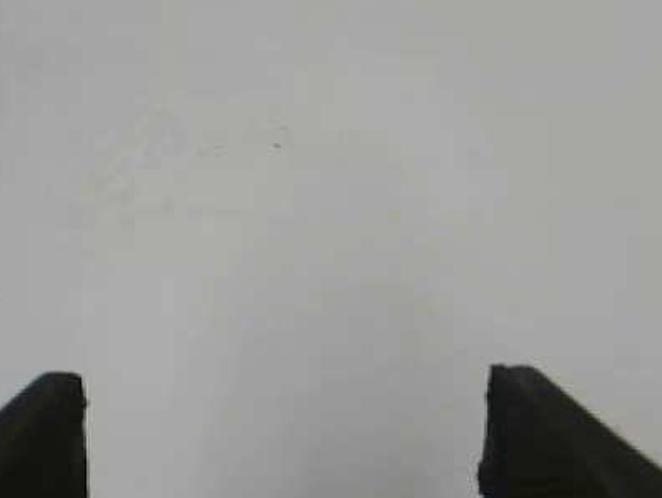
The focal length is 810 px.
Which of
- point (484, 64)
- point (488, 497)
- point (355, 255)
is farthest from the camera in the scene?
point (484, 64)

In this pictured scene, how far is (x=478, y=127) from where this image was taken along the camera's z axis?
0.497 metres

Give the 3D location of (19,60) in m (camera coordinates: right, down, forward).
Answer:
(-0.190, -0.115, 0.495)

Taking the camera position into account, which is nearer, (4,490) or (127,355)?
(4,490)

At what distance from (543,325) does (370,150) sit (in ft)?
0.465

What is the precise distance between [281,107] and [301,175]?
56 millimetres

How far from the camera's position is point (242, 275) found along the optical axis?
414 mm

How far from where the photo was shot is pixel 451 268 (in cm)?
42.9

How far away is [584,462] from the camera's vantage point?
0.091 metres

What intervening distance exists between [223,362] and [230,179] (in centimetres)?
11.6

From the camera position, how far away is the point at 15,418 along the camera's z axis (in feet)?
0.324

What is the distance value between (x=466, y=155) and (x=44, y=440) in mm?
407

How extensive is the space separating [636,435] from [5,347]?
0.963 ft

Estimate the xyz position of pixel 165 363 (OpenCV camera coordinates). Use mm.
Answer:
(-77, 54, 378)

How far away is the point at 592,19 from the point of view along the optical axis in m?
0.573

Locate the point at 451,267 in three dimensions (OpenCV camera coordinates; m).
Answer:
(0.063, 0.010, 0.430)

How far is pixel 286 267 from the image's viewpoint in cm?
41.9

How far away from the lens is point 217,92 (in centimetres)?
49.5

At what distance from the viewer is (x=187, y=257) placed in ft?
1.369

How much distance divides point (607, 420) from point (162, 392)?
0.206 metres

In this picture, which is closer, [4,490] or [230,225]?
[4,490]

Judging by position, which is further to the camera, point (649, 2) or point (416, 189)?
point (649, 2)

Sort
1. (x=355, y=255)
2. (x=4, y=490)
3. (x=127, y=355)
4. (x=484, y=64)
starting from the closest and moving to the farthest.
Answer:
(x=4, y=490), (x=127, y=355), (x=355, y=255), (x=484, y=64)
